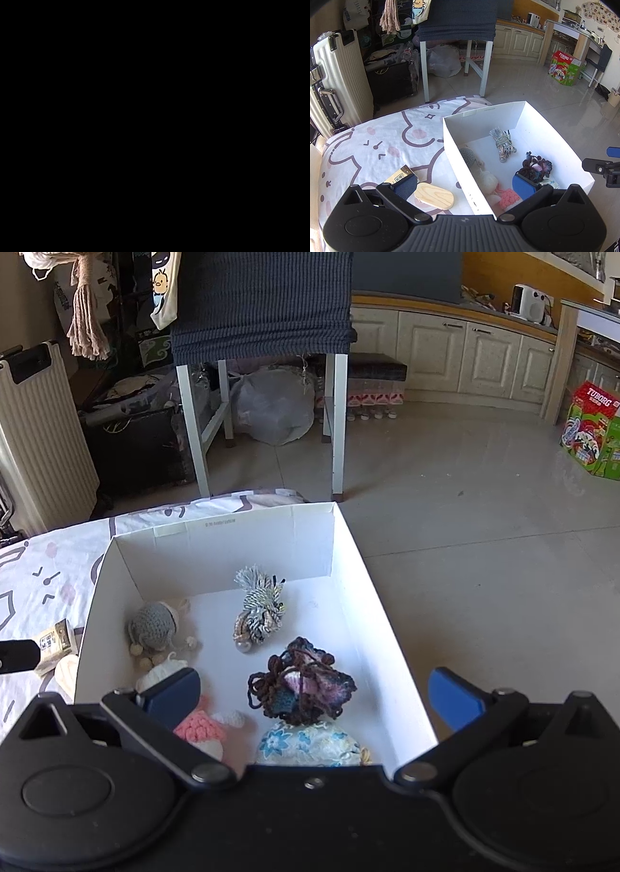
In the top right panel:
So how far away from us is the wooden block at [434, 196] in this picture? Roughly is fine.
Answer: 29 centimeters
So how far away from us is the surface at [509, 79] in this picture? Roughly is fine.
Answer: 112 centimeters
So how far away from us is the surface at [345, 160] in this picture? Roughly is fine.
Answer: 35 centimeters
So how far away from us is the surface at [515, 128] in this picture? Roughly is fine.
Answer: 48 centimeters
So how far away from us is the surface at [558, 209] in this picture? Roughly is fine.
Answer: 6 centimeters
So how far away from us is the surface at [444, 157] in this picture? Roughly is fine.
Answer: 38 centimeters
